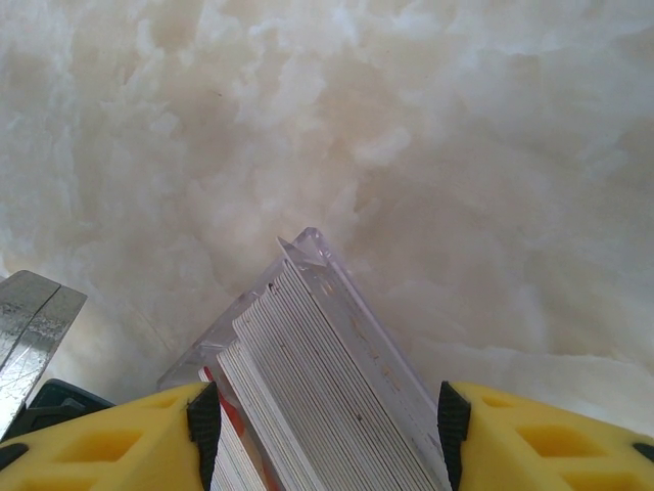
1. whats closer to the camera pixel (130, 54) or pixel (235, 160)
pixel (235, 160)
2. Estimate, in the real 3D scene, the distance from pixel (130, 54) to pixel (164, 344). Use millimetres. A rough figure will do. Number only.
179
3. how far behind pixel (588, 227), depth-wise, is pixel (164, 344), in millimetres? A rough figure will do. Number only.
78
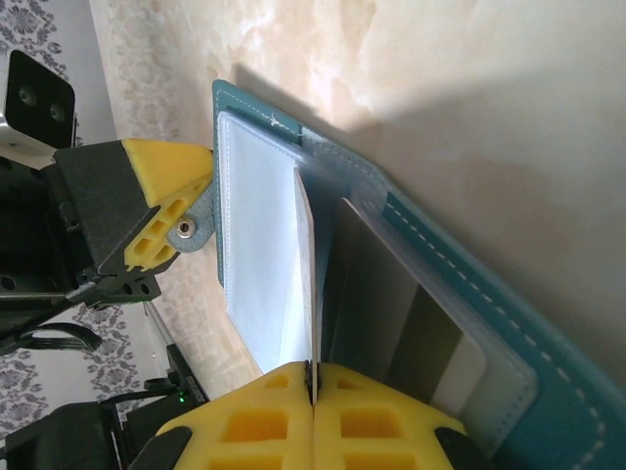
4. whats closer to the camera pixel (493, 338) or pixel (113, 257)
pixel (493, 338)
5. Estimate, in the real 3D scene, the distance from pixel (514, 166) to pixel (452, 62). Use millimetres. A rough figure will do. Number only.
24
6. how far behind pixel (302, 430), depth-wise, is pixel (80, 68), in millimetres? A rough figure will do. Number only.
456
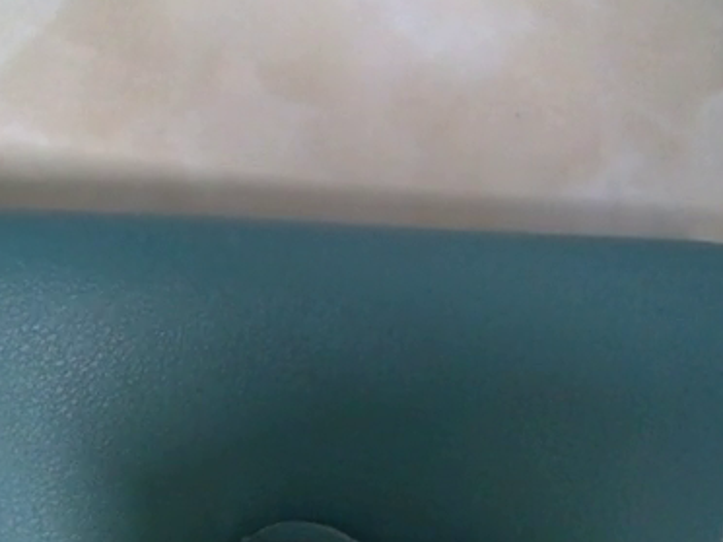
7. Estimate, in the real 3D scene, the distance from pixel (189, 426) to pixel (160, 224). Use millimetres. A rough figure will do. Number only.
23
